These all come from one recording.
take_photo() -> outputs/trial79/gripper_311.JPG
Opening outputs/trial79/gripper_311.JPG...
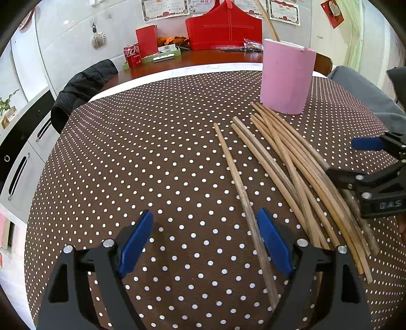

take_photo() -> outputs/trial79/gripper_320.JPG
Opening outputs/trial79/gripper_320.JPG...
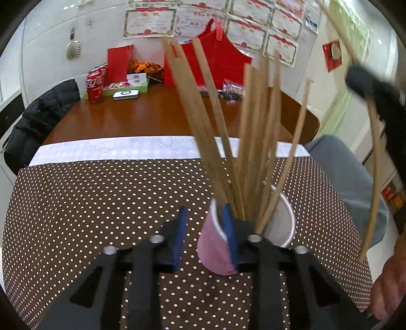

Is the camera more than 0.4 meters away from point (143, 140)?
No
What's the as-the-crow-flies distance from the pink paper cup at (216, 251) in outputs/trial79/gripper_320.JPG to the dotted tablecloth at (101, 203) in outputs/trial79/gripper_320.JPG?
Approximately 0.193 meters.
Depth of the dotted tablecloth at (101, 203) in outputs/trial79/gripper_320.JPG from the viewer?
0.207 meters or so.
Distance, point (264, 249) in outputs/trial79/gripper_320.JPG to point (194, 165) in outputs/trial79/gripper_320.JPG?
About 0.243 meters apart.
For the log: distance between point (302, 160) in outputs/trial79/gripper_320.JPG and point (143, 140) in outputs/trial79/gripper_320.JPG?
~0.422 meters
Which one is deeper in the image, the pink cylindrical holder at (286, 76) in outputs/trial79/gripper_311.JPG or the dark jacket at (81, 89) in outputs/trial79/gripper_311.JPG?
It would be the dark jacket.
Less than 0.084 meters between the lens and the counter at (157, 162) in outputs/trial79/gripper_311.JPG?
No
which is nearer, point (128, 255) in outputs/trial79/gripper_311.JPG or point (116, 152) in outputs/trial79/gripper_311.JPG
I'd say point (128, 255) in outputs/trial79/gripper_311.JPG.
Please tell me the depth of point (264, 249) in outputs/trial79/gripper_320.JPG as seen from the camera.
About 0.065 meters.
